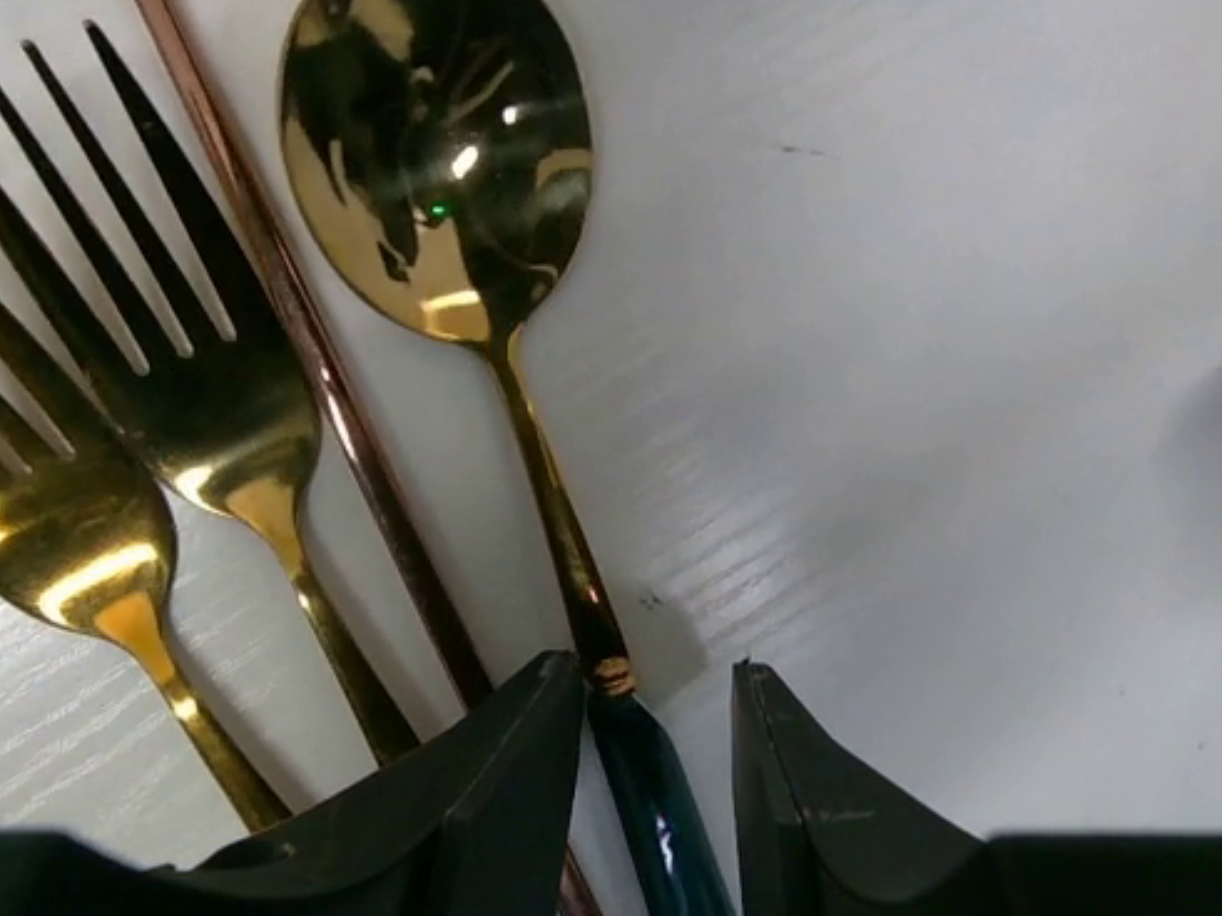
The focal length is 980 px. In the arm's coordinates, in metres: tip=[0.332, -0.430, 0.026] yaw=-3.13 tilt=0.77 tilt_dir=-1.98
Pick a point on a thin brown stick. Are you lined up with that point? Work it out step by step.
Thin brown stick: at (317, 364)
Spot straight below the gripper: (638, 671)
Offset right in the image ≈ -0.044 m
Offset up in the image ≈ 0.047 m
Image right, in the arm's axes = (cos(yaw), sin(yaw)) = (cos(-3.13), sin(-3.13)) = (-1.000, -0.012)
Image up, in the arm's axes = (-sin(yaw), cos(yaw)) = (0.012, -1.000)
Move = offset right × image right + offset up × image up = -0.044 × (-1.000, -0.012) + 0.047 × (0.012, -1.000) = (0.045, -0.046) m
Goal = tip + move = (0.332, -0.430) + (0.045, -0.046) = (0.377, -0.476) m
Length of the move = √(0.045² + (-0.046)²) = 0.064 m
Lined up (within 0.02 m)? 0.064 ≥ 0.02, so no
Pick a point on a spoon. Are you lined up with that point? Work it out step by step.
Spoon: at (434, 138)
Spot straight below the gripper: (638, 671)
Offset right in the image ≈ -0.029 m
Offset up in the image ≈ 0.075 m
Image right, in the arm's axes = (cos(yaw), sin(yaw)) = (cos(-3.13), sin(-3.13)) = (-1.000, -0.012)
Image up, in the arm's axes = (-sin(yaw), cos(yaw)) = (0.012, -1.000)
Move = offset right × image right + offset up × image up = -0.029 × (-1.000, -0.012) + 0.075 × (0.012, -1.000) = (0.030, -0.075) m
Goal = tip + move = (0.332, -0.430) + (0.030, -0.075) = (0.362, -0.505) m
Length of the move = √(0.030² + (-0.075)²) = 0.081 m
Lined up (within 0.02 m)? 0.081 ≥ 0.02, so no
